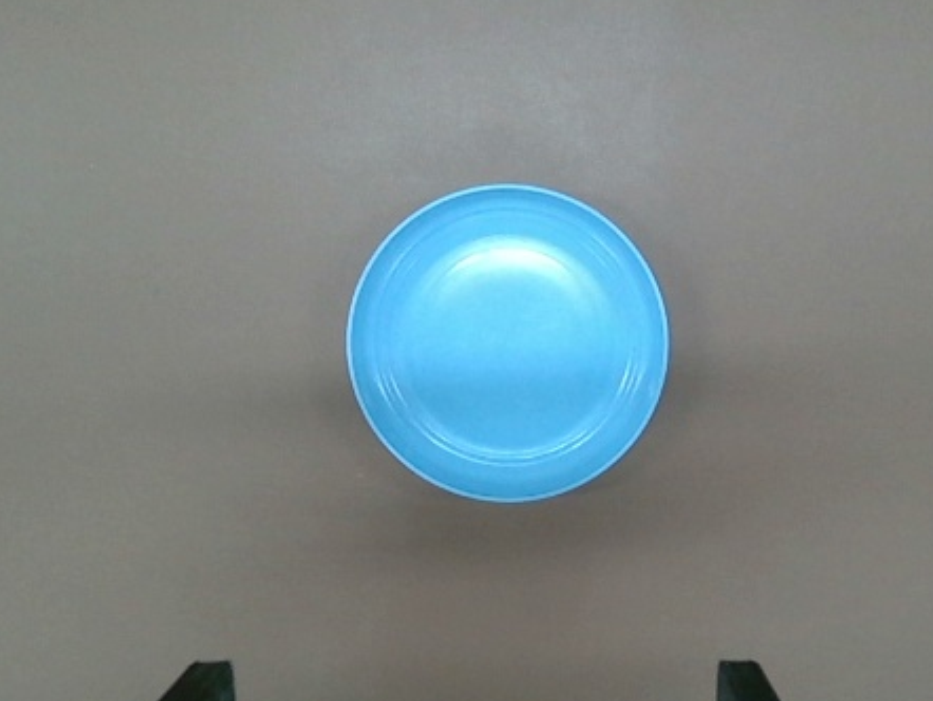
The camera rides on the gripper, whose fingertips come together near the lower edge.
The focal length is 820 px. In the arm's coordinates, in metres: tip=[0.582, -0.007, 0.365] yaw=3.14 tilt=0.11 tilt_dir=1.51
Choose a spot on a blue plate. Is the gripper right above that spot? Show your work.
Blue plate: pixel (507, 338)
Spot straight below the gripper: (517, 354)
Offset right in the picture ≈ -0.006 m
Offset up in the picture ≈ 0.011 m
Picture right, in the arm's axes = (cos(yaw), sin(yaw)) = (cos(3.14), sin(3.14)) = (-1.000, 0.002)
Picture up, in the arm's axes = (-sin(yaw), cos(yaw)) = (-0.002, -1.000)
Move = offset right × picture right + offset up × picture up = -0.006 × (-1.000, 0.002) + 0.011 × (-0.002, -1.000) = (0.006, -0.011) m
New position = tip + move = (0.582, -0.007) + (0.006, -0.011) = (0.588, -0.018) m
Length of the move = √(0.006² + (-0.011)²) = 0.013 m
Lined up (within 0.02 m)? 0.013 < 0.02, so yes
